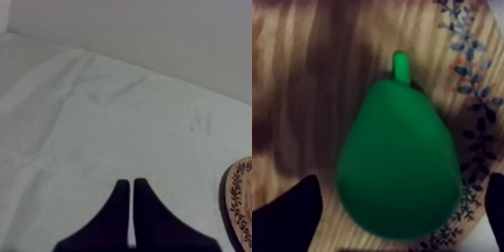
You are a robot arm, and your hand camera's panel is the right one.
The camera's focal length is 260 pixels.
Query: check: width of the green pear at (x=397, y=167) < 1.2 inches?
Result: No
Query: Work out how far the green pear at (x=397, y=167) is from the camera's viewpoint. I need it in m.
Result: 0.108 metres
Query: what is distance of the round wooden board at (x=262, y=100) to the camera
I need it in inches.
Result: 5.6 inches
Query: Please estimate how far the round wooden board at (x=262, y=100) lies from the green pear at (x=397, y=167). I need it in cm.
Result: 10.0 centimetres
